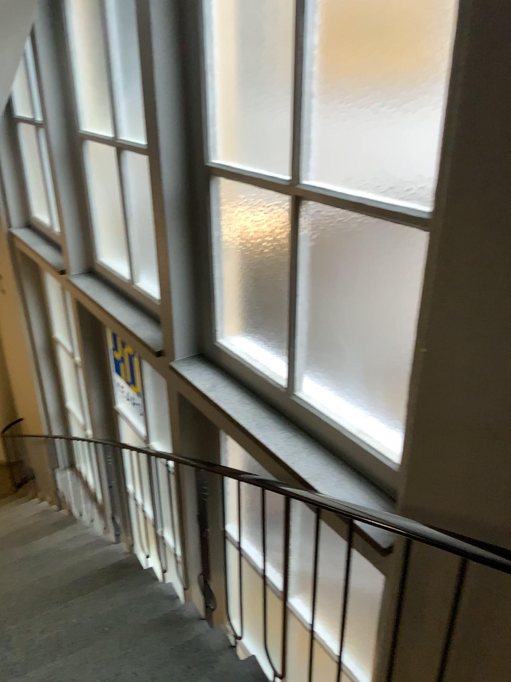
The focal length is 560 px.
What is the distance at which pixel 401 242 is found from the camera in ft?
5.59

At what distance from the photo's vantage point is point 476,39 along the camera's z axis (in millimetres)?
1120

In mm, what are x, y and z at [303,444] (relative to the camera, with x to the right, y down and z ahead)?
(198, 450, 2285)

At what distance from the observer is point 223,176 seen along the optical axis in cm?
244

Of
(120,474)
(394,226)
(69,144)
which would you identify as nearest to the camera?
(394,226)

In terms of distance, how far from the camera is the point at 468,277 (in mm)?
1248

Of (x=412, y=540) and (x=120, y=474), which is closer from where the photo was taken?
(x=412, y=540)

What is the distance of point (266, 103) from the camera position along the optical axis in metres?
2.47

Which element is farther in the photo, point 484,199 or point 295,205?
point 295,205

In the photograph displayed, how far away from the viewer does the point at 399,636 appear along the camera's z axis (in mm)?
1774

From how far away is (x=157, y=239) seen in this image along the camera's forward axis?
278 centimetres

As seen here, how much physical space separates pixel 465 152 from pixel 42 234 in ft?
13.4

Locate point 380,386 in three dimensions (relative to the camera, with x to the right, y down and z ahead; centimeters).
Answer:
(44, 18, 198)

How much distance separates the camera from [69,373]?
15.7 ft

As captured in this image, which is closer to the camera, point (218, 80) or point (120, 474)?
point (218, 80)

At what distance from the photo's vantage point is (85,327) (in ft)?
15.0

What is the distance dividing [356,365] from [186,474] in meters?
1.67

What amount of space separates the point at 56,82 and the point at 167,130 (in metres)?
1.62

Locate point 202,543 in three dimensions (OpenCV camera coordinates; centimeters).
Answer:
(-31, 124, 334)

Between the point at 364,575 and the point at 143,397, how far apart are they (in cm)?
233

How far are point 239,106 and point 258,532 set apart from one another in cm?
220

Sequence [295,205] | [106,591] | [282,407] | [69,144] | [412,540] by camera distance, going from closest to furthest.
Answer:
[412,540] < [295,205] < [282,407] < [106,591] < [69,144]

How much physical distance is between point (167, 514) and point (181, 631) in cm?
81
